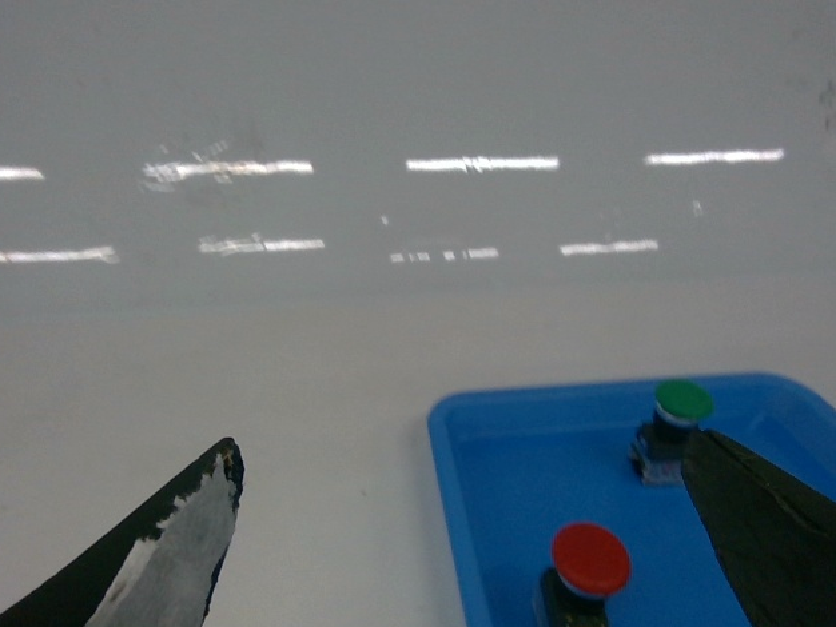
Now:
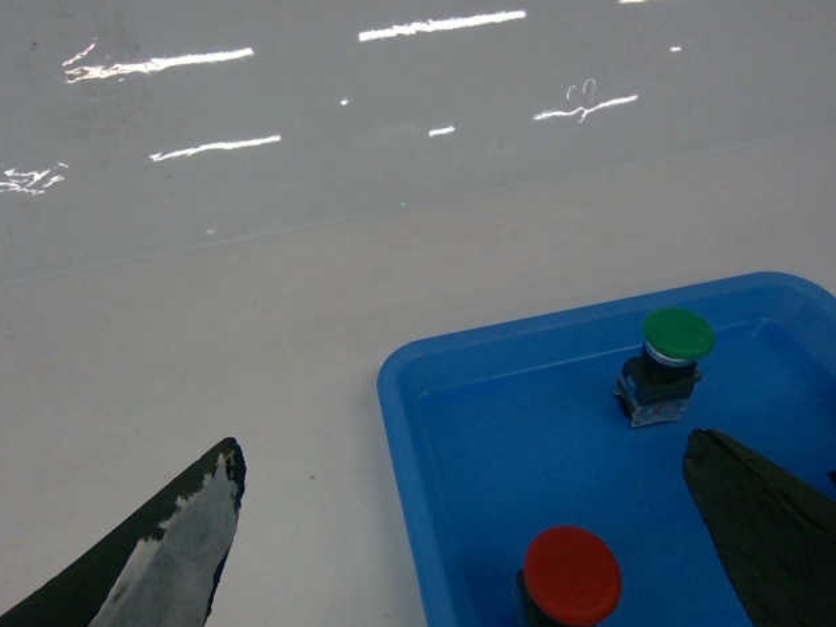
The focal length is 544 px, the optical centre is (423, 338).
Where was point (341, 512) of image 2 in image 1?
[386, 524]
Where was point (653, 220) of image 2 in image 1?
[666, 329]
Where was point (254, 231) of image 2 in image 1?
[322, 300]
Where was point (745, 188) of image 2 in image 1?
[747, 313]
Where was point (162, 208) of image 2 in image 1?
[251, 271]
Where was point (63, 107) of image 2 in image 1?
[195, 184]
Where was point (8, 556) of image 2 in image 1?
[97, 525]
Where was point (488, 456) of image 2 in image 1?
[516, 494]
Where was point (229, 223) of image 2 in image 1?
[303, 291]
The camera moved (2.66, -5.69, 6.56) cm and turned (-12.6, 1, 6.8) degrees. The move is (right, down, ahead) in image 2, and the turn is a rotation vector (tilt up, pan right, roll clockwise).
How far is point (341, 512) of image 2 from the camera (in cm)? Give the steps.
Same point in image 1: (386, 524)
Lens distortion: small
Corrected for the turn = (386, 524) rotated by (12.6, -1, -6.8) degrees = (393, 402)
Shift in y = 402 − 512 = -110 px
Pixels from centre = 402 − 338 = 64 px
Depth = (focal length × move down − pixels from centre × move ahead) ÷ shift = (544 × (-5.69) − 64 × 6.56) ÷ (-110) = (-3095.36 − 419.84) ÷ (-110) = -3515.2 ÷ (-110) = 32.0 cm
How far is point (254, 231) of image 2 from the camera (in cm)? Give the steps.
Same point in image 1: (322, 300)
Lens distortion: small
Corrected for the turn = (322, 300) rotated by (12.6, -1, -6.8) degrees = (297, 189)
Shift in x = 297 − 254 = 43 px
Pixels from centre = 297 − 423 = -126 px
Depth = (focal length × move right − pixels from centre × move ahead) ÷ shift = (544 × 2.66 − (-126) × 6.56) ÷ 43 = (1447.04 − (-826.56)) ÷ 43 = 2273.6 ÷ 43 = 52.9 cm
